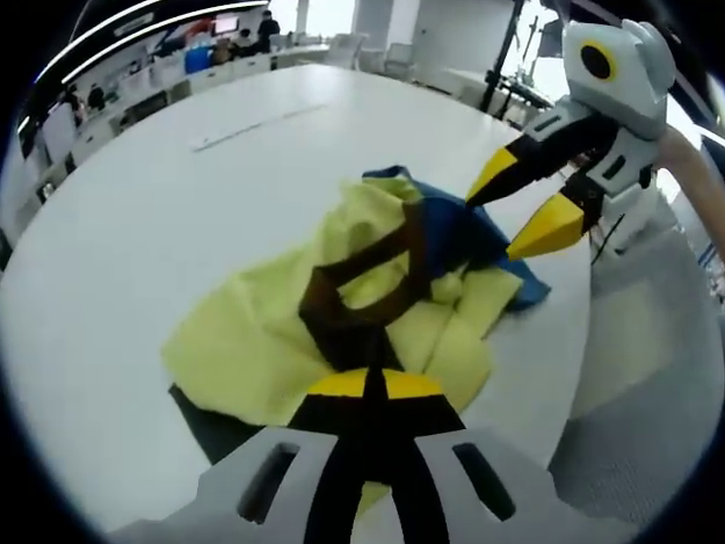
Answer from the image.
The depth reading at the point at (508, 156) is 12.7 cm.
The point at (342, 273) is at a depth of 16.3 cm.
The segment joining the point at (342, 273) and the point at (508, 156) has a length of 13.7 cm.
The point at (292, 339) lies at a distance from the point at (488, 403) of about 13.8 cm.
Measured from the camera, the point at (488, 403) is 13.8 cm away.
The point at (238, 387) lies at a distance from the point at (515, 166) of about 21.4 cm.
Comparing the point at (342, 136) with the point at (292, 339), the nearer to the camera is the point at (292, 339).
